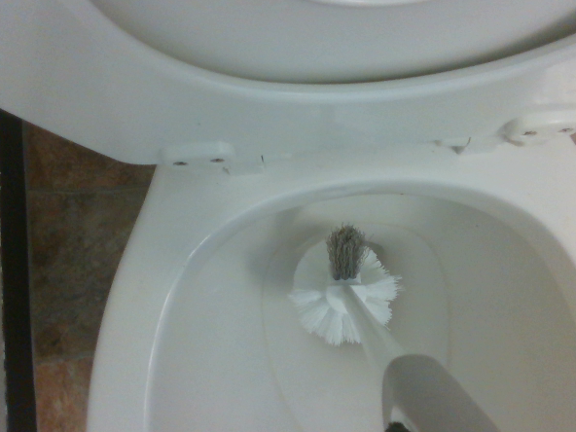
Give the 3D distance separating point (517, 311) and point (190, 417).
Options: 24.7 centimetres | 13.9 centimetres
24.7 centimetres
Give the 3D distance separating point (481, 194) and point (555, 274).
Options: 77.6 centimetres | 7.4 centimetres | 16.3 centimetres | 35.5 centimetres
7.4 centimetres
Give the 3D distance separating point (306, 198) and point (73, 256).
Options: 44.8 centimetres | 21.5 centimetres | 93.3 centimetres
44.8 centimetres
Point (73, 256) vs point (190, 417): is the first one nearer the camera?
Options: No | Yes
No
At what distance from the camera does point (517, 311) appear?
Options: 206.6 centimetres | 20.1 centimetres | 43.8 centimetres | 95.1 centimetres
43.8 centimetres
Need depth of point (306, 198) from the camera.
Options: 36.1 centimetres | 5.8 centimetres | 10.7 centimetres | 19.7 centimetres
36.1 centimetres
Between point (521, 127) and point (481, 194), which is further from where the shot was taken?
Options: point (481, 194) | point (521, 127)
point (481, 194)
